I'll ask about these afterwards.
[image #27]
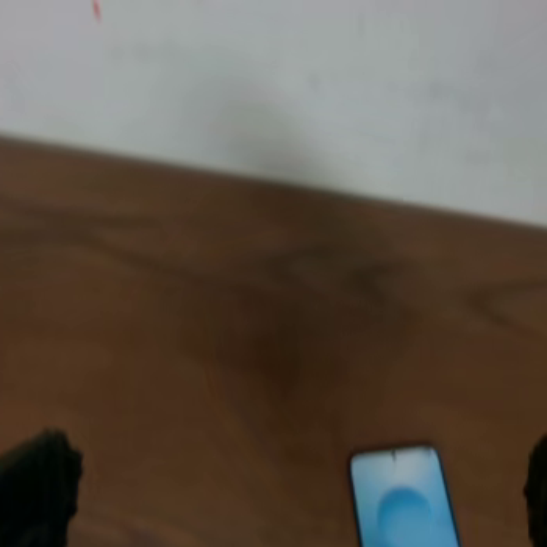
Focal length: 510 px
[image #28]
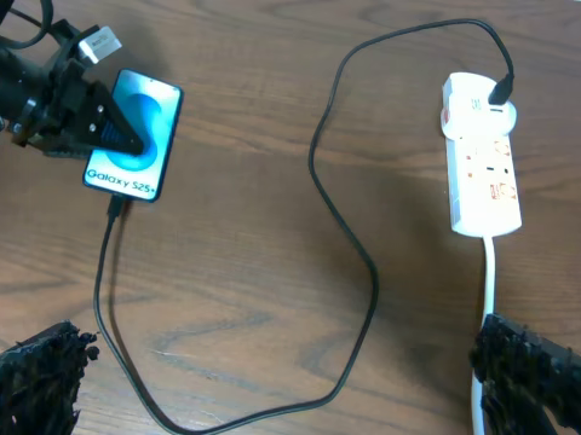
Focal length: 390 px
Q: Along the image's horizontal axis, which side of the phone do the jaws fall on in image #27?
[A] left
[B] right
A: A
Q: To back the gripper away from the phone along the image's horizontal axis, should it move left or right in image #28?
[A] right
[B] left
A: A
